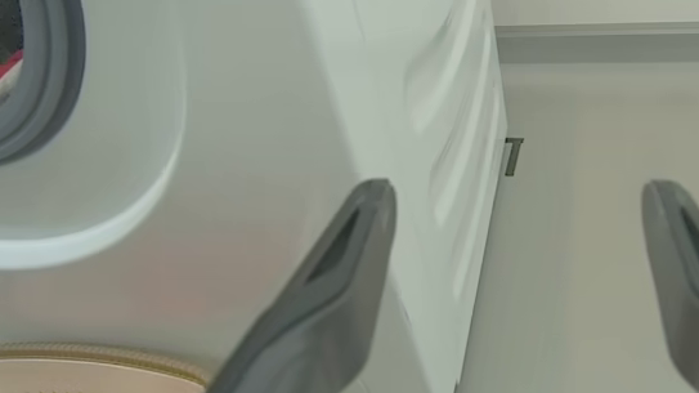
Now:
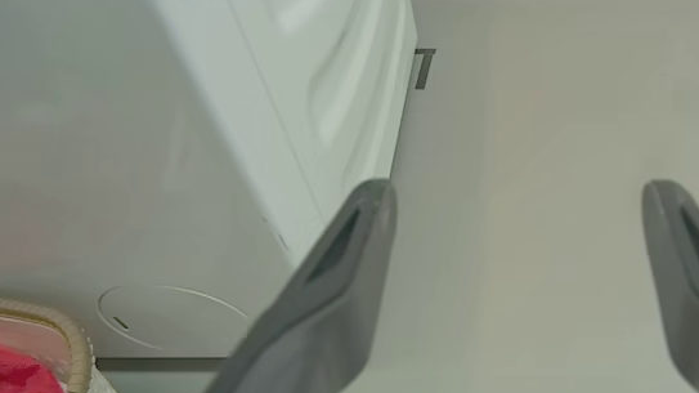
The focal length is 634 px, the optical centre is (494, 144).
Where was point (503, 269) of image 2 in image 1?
[591, 352]
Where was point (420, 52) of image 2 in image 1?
[509, 140]
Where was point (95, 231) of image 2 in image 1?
[246, 295]
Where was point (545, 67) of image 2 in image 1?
[627, 159]
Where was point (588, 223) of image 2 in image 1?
hidden
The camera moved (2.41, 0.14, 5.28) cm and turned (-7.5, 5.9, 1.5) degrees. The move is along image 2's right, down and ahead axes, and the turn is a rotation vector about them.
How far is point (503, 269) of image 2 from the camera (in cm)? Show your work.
Same point in image 1: (591, 352)
Lens distortion: small
With the camera's turn undone = (591, 352) rotated by (7.5, -5.9, -1.5) degrees = (527, 260)
Parallax in x = 527 - 503 = 24 px
Pixels from centre = 527 - 494 = 33 px
Depth = (focal length * move right - pixels from centre * move ahead) / parallax = (634 * 2.41 - 33 * 5.28) / 24 = (1527.94 - 174.24) / 24 = 1353.7 / 24 = 56.4 cm
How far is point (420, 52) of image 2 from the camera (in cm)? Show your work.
Same point in image 1: (509, 140)
Lens distortion: small
With the camera's turn undone = (509, 140) rotated by (7.5, -5.9, -1.5) degrees = (442, 57)
Parallax in x = 442 - 420 = 22 px
Pixels from centre = 442 - 494 = -52 px
Depth = (focal length * move right - pixels from centre * move ahead) / parallax = (634 * 2.41 - (-52) * 5.28) / 22 = (1527.94 - (-274.56)) / 22 = 1802.5 / 22 = 81.9 cm
